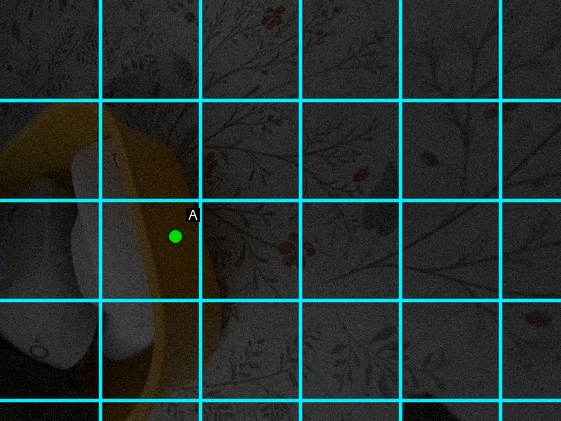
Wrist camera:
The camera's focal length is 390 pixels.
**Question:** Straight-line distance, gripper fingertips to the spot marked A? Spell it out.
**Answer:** eleven centimetres

